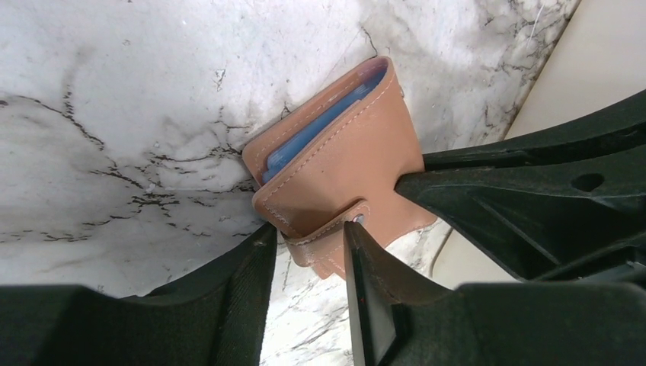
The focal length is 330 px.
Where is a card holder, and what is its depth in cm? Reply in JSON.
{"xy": [326, 175], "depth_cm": 13.4}
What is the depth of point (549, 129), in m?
0.14
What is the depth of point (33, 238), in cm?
9.4
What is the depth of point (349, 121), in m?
0.13
